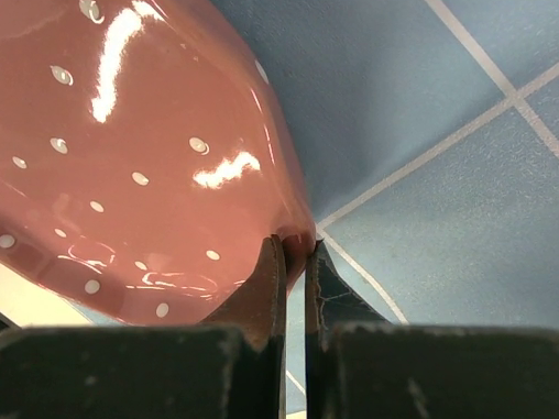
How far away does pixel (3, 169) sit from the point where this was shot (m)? 0.184
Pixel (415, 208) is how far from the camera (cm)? 14.4
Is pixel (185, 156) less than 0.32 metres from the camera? yep
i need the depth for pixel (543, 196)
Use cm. 12.4
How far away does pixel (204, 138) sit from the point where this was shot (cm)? 13.9
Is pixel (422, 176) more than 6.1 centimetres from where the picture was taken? yep
